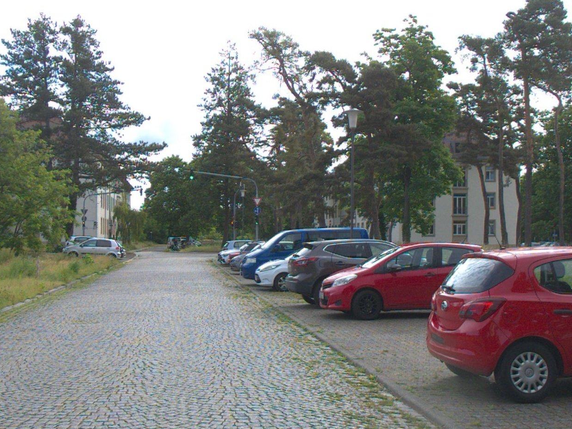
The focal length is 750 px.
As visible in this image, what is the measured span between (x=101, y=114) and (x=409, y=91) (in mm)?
27675

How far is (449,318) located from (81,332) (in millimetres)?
6399

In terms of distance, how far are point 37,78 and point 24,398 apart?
205ft

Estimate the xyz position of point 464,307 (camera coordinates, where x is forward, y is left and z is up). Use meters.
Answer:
(7.97, -1.87, -0.93)

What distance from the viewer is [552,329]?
7.59 m

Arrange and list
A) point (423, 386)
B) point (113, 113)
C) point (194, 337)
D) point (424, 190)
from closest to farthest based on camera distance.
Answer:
1. point (423, 386)
2. point (194, 337)
3. point (424, 190)
4. point (113, 113)

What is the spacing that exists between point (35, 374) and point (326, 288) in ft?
26.9

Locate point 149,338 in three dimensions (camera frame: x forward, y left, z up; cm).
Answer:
(1138, 210, -183)

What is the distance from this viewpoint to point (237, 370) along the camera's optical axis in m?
8.73

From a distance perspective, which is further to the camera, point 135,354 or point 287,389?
point 135,354

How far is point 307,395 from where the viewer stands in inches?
295

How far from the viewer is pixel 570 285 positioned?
8.60m

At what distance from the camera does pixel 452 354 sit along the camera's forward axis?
8.06 metres

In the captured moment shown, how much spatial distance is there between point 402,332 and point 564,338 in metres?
5.53

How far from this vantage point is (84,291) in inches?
897

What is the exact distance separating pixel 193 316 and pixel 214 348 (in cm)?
440

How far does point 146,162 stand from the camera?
226 ft

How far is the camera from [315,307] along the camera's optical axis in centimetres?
1795

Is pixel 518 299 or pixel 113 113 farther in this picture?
pixel 113 113

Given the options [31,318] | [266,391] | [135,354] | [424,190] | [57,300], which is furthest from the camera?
[424,190]

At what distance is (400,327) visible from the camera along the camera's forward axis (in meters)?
13.7

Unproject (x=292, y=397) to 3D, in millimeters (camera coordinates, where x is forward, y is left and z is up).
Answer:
(7325, -59, -1716)
